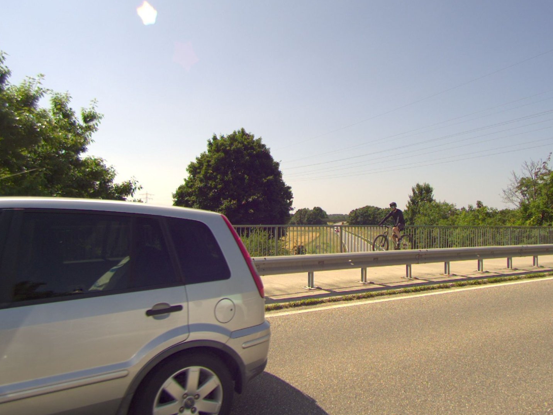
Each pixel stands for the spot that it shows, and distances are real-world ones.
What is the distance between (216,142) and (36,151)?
28.3 m

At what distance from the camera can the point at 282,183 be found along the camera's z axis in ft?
146

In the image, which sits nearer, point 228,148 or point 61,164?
point 61,164

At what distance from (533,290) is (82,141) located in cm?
1302

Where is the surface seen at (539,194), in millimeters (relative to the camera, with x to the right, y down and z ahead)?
(18153, -841, 26049)

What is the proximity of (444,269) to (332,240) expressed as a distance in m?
7.25

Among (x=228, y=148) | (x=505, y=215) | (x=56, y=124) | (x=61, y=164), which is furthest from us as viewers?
(x=228, y=148)

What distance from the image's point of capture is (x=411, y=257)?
320 inches

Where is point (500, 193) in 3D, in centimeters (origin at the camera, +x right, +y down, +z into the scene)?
(1939, -114, 3272)

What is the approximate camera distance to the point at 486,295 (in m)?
6.91

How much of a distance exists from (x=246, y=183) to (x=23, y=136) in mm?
32167

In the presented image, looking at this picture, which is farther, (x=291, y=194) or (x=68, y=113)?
(x=291, y=194)

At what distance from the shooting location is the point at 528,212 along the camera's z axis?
27103 mm

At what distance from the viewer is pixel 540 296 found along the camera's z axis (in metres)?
6.82

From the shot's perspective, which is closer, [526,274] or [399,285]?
[399,285]

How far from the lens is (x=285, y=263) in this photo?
9.74 feet

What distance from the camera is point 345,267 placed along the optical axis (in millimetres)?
3069

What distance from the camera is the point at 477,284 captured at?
7.82 m

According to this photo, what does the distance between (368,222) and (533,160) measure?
72.3 ft

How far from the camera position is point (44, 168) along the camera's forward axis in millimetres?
11147

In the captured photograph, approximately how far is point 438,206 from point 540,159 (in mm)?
26269

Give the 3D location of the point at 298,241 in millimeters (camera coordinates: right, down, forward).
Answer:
(164, 245, 2815)

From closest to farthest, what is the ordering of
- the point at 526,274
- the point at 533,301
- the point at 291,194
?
the point at 533,301
the point at 526,274
the point at 291,194
